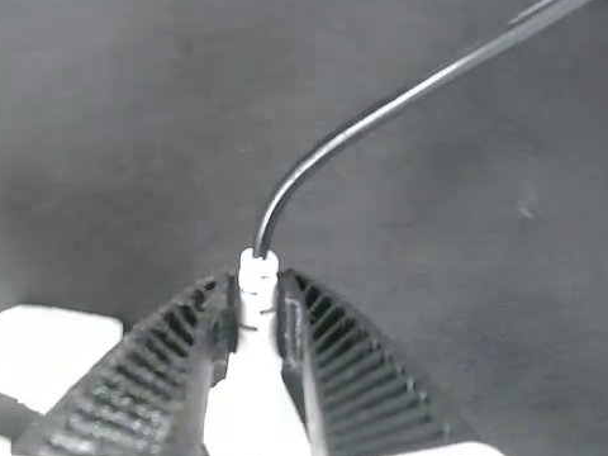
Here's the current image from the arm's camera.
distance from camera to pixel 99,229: 21cm
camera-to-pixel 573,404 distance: 20cm
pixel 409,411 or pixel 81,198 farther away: pixel 81,198
